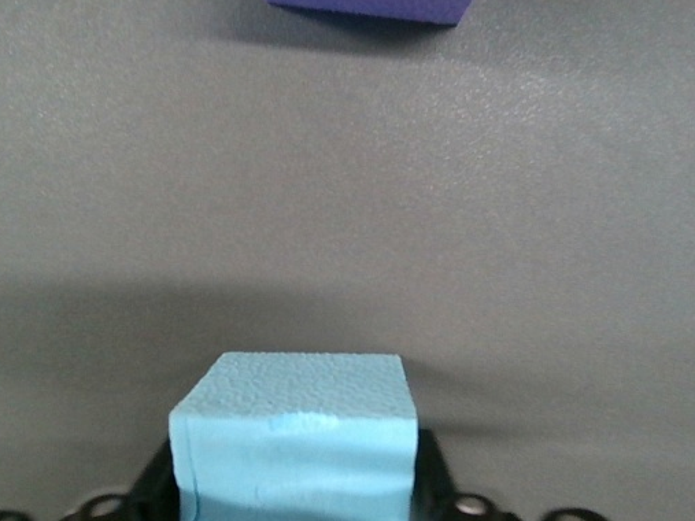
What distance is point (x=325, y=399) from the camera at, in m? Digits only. 0.129
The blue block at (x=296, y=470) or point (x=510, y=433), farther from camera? point (x=510, y=433)
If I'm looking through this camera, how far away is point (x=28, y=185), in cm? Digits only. 17.2
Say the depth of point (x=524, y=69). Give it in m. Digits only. 0.173
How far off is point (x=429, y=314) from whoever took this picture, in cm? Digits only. 17.8
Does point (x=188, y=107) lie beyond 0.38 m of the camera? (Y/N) N
